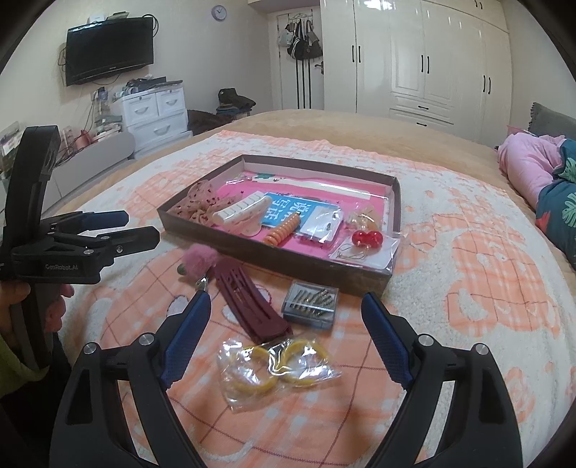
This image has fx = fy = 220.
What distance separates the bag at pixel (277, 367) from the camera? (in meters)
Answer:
0.132 m
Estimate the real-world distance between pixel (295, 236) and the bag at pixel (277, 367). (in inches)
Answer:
6.5 in
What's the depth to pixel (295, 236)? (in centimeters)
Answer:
27.1 cm
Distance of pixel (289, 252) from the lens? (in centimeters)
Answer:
20.0 cm
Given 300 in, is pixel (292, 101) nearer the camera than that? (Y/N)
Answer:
Y
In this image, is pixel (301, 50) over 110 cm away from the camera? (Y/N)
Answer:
Y
